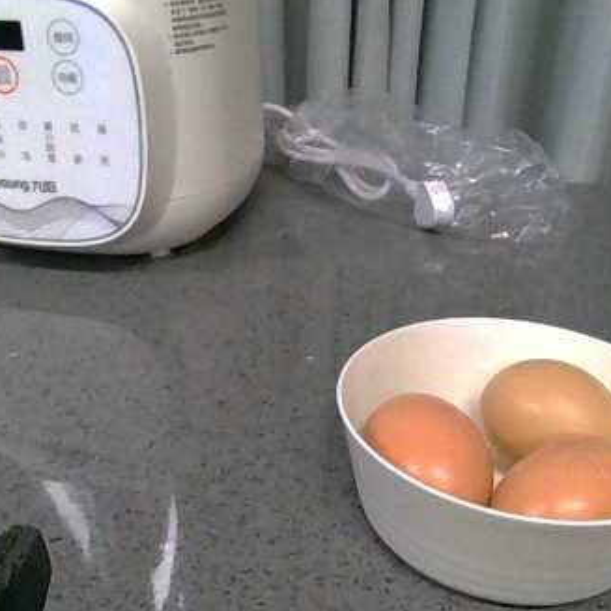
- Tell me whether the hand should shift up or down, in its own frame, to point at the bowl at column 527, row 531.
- down
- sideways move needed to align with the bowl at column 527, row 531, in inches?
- right by 2.3 inches
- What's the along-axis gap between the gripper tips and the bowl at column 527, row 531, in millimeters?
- approximately 74 millimeters
